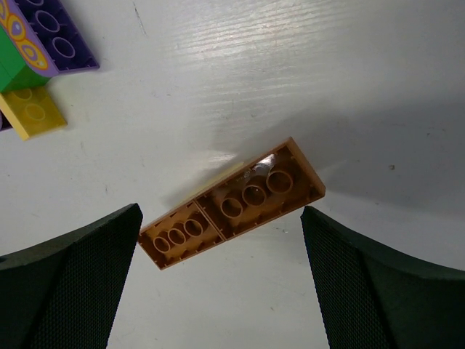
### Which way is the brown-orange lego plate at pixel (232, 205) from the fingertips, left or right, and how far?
0.7 centimetres to the right, approximately.

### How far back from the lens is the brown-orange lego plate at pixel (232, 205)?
I'd estimate 15.4 centimetres.

